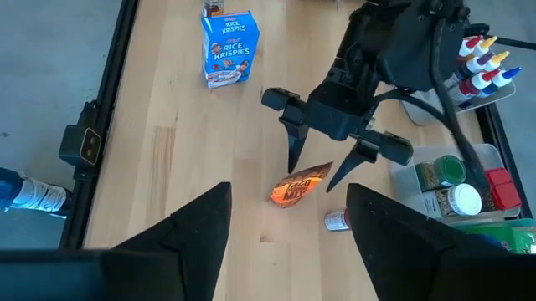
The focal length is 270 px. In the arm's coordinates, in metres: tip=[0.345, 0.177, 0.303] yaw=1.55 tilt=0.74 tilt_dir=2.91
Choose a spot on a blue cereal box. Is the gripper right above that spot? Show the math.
Blue cereal box: pixel (231, 30)
Spot straight below the gripper: (234, 234)
Gap right in the picture ~ -0.025 m
Gap up in the picture ~ 0.257 m
Picture right, in the arm's axes = (cos(yaw), sin(yaw)) = (cos(1.55), sin(1.55)) = (0.021, 1.000)
Picture up, in the arm's axes = (-sin(yaw), cos(yaw)) = (-1.000, 0.021)
Move = gap right * picture right + gap up * picture up = -0.025 * (0.021, 1.000) + 0.257 * (-1.000, 0.021) = (-0.258, -0.020) m
New position = tip + move = (0.345, 0.177) + (-0.258, -0.020) = (0.087, 0.157) m
Distance to move = sqrt((-0.258)**2 + (-0.020)**2) = 0.259 m
Lined up (within 0.02 m)? 0.259 >= 0.02, so no
